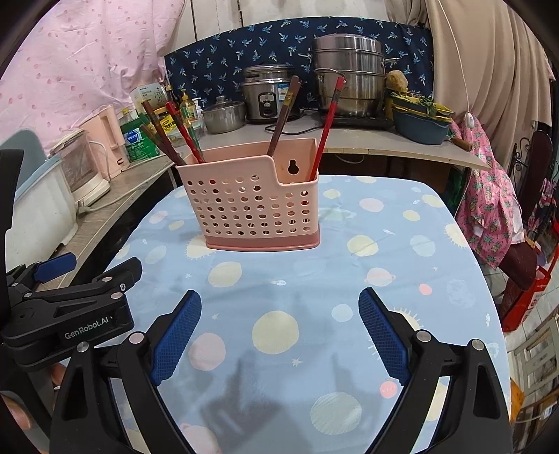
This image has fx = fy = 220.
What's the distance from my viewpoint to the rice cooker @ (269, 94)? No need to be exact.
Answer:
Approx. 71 centimetres
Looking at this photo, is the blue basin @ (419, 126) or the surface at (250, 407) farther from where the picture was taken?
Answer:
The blue basin @ (419, 126)
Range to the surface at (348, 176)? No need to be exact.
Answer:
Approx. 47 centimetres
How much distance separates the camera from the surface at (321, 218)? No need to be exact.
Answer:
Approx. 37 centimetres
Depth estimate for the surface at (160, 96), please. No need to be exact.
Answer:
Approx. 88 centimetres
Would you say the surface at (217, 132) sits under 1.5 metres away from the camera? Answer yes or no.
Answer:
Yes
